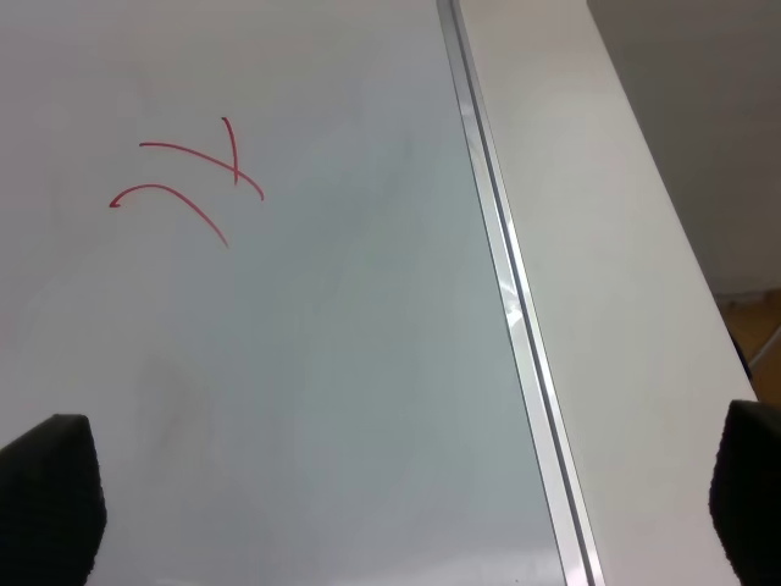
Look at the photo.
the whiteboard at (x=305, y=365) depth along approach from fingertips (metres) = 0.27
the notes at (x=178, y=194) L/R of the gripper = left
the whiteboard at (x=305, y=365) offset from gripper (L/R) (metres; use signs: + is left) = 0.04
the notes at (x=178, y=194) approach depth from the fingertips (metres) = 0.39
